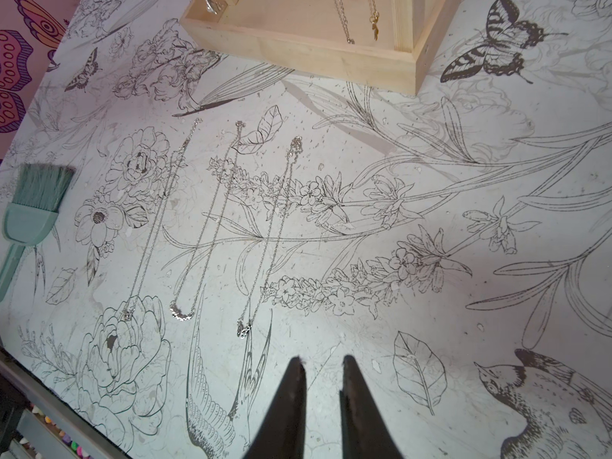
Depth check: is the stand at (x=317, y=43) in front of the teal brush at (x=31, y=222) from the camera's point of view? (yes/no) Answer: yes
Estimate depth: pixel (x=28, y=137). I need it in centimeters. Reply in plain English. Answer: The camera sees pixel (x=28, y=137) at a depth of 48.0 centimeters.
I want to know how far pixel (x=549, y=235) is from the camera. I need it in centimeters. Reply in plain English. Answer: From where the picture was taken, pixel (x=549, y=235) is about 16.6 centimeters away.
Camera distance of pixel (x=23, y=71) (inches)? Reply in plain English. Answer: Measured from the camera, pixel (x=23, y=71) is 21.7 inches away.
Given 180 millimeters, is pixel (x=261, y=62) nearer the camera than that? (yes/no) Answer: no
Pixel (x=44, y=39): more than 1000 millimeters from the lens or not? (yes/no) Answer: no
